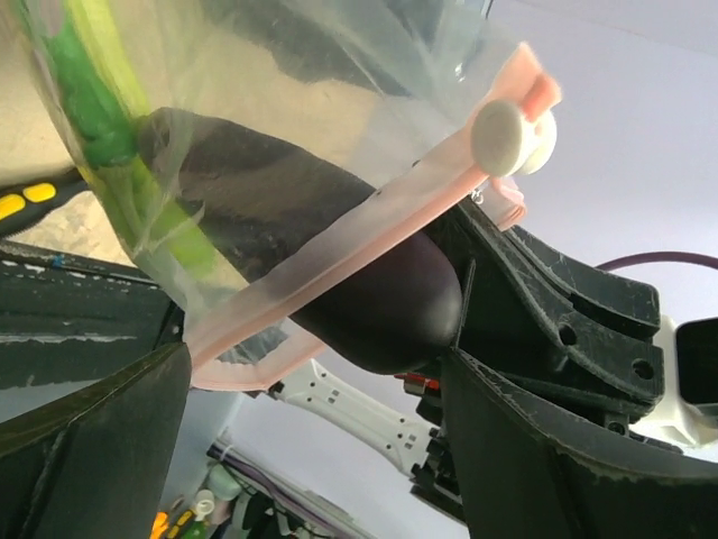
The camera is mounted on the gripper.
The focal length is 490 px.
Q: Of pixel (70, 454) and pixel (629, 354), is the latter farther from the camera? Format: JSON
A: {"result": true}
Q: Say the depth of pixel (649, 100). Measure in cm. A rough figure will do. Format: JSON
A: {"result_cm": 87}
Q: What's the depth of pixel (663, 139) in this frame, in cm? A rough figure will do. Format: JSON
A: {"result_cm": 86}
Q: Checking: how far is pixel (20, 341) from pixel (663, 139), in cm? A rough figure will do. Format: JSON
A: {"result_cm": 98}
